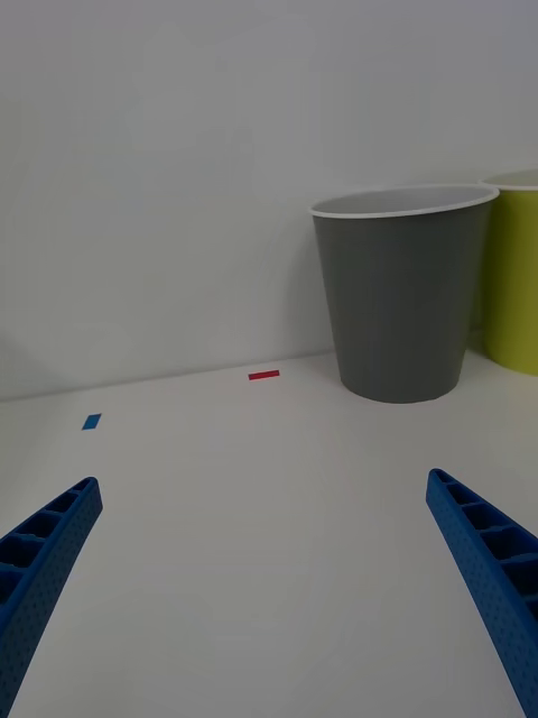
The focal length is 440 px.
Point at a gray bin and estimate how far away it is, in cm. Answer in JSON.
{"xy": [398, 302], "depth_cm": 46.8}
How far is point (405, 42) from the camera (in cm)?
52.5
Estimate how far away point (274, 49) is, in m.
0.516
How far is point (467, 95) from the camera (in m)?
0.555
